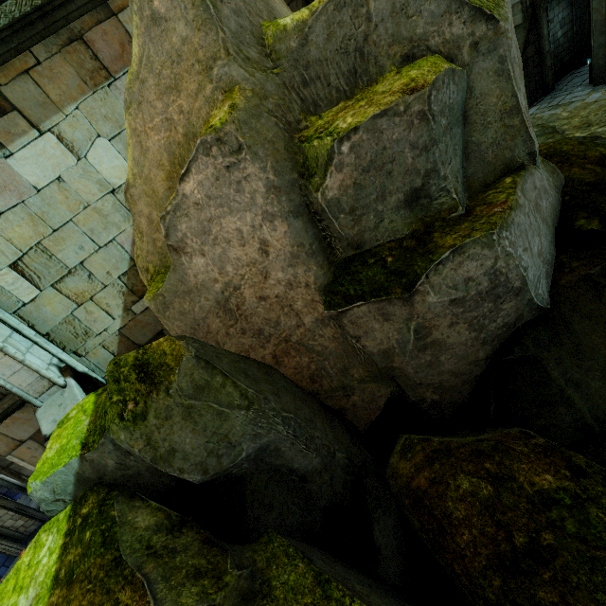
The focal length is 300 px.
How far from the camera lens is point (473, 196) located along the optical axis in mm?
3627

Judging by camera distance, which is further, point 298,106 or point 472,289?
point 298,106

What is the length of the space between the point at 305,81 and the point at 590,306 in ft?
13.6

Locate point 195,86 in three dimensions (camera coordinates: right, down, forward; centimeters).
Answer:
(-120, -242, 338)

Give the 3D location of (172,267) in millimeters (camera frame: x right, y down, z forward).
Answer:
(-1631, -445, 3797)

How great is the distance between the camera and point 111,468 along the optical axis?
281 cm

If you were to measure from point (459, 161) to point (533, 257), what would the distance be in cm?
131

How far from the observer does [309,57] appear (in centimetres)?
341

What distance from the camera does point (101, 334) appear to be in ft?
20.2

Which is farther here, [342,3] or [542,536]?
[342,3]

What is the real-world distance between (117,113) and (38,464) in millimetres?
5311

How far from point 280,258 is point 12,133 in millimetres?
4899

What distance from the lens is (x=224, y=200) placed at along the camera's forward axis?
331 centimetres

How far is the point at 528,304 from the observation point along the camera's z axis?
3207 millimetres

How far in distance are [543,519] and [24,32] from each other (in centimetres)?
831

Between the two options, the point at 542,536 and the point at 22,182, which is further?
the point at 22,182

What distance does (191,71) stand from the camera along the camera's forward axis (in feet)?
11.0

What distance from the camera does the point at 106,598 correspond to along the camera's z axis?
2002 millimetres

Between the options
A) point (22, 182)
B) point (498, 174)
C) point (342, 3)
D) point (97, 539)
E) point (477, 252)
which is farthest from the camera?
point (22, 182)

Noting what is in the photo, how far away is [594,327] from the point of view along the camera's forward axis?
11.2 feet

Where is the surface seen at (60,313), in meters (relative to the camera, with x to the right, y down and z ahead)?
(-4.60, 0.21, 5.74)

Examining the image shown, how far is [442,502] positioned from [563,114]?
17393 mm

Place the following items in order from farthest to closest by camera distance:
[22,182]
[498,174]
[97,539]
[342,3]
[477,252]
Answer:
[22,182]
[498,174]
[342,3]
[477,252]
[97,539]
